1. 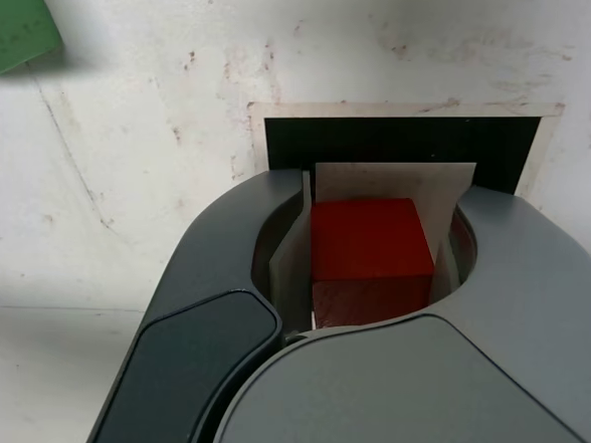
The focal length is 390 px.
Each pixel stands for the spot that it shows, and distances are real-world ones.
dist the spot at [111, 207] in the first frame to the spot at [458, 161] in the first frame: 146 mm
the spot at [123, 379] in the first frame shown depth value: 64 mm
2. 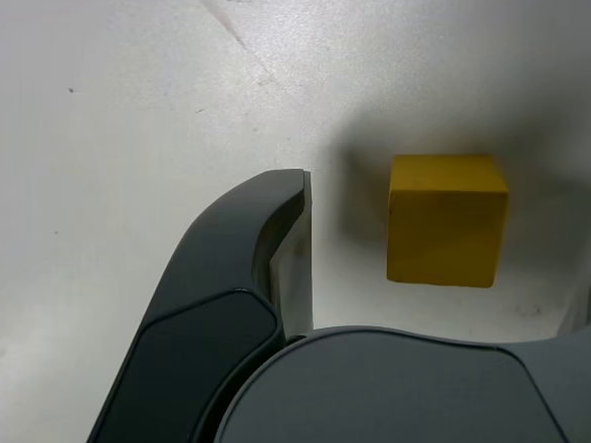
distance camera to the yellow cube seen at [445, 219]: 144 mm
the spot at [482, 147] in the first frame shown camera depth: 144 mm
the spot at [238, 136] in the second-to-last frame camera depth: 147 mm
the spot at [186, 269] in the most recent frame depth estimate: 83 mm
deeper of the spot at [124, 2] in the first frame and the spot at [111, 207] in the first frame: the spot at [111, 207] in the first frame
